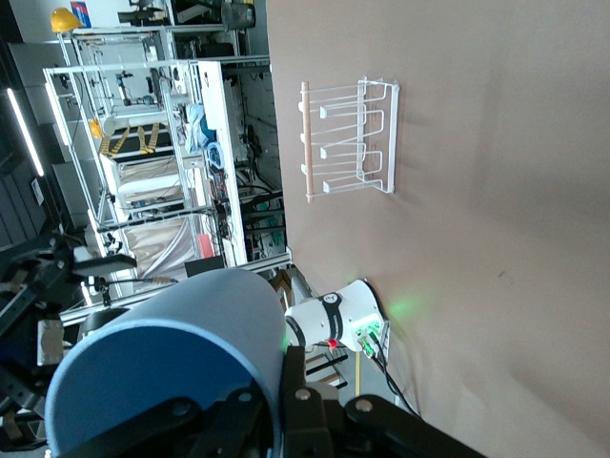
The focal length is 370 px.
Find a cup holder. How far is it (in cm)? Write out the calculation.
Pixel: (348, 138)
Opposite edges: (348, 85), (352, 190)
Size in pixels = sqrt((352 - 348)^2 + (190 - 85)^2) = 105 px
Physical size: about 26.0 cm
Distance = focal length * physical size / size in pixels = 370 * 26.0 / 105 = 91.6 cm
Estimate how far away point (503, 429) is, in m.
0.68
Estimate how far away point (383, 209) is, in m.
0.90
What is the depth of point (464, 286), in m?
0.69
